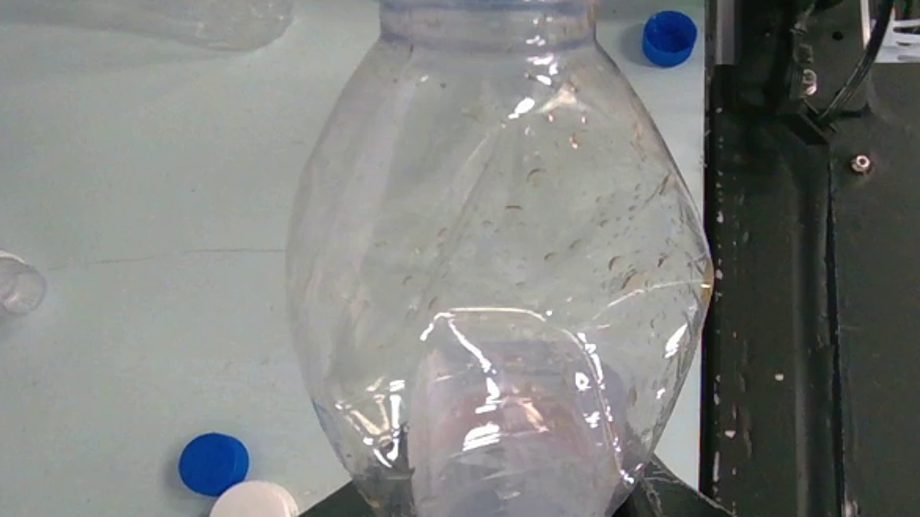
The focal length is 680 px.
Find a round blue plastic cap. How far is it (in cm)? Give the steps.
Location: (669, 29)
Opposite edges: (642, 39), (695, 39)
Size in the image = 695 - 642 = 53 px
Actual size ≈ 3.1 cm
Distance from the camera = focal length * actual size / size in the image = 680 * 3.1 / 53 = 39.8 cm
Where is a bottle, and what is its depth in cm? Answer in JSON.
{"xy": [502, 272], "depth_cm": 8.8}
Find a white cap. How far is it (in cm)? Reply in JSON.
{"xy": [257, 505], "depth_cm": 31.8}
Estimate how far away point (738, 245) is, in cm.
35.5
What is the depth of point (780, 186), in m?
0.36
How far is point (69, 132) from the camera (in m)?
0.39
